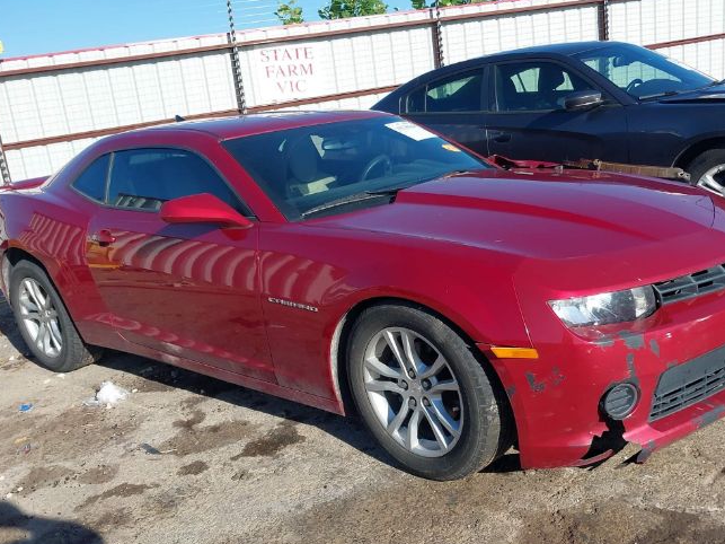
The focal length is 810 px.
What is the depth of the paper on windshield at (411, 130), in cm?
455.5
